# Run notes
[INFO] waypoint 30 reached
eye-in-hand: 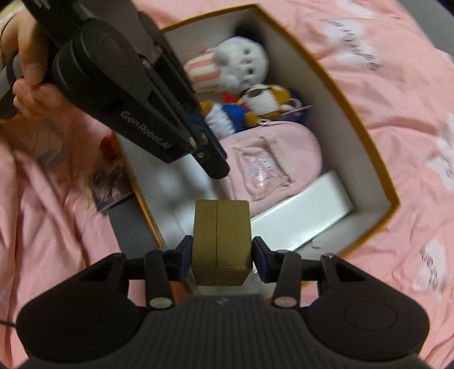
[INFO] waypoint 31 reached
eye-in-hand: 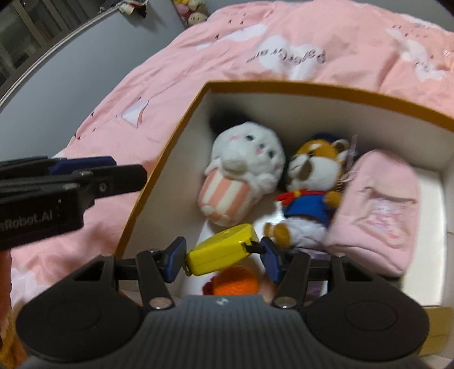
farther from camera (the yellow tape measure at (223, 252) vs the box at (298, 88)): the box
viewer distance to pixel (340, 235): 16.0 centimetres
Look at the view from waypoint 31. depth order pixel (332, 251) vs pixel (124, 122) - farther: pixel (124, 122)
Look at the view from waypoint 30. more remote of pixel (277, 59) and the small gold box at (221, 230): pixel (277, 59)
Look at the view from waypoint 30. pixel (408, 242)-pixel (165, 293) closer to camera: pixel (165, 293)
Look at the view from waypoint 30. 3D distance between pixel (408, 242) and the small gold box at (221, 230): 25.1 centimetres
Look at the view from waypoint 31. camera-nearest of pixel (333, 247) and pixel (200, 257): pixel (200, 257)
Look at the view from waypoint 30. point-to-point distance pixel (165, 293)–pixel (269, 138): 16.3 centimetres
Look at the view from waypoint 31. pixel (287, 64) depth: 33.5 centimetres
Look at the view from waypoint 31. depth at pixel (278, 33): 35.9 centimetres
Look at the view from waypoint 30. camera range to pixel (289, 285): 6.8 centimetres
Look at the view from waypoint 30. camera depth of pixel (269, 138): 18.9 centimetres
